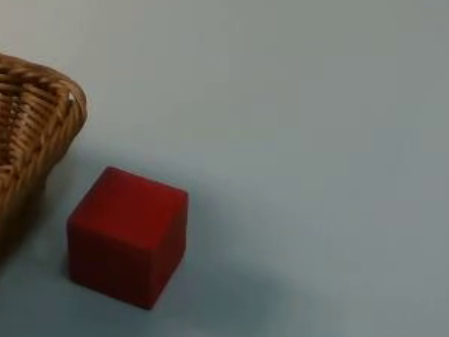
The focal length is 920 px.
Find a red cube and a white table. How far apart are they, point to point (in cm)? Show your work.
Red cube: pixel (127, 234), depth ~ 47.6 cm
White table: pixel (353, 213), depth ~ 55.8 cm
Offset across the image ~ 13.5 cm
Depth offset = 55.8 - 47.6 = 8.2 cm
Distance = sqrt(offset across the image**2 + depth offset**2) = sqrt(13.5**2 + 8.2**2) = 15.8 cm
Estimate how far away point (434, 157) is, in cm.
59.3
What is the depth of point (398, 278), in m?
0.524
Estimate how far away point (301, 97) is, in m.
0.634
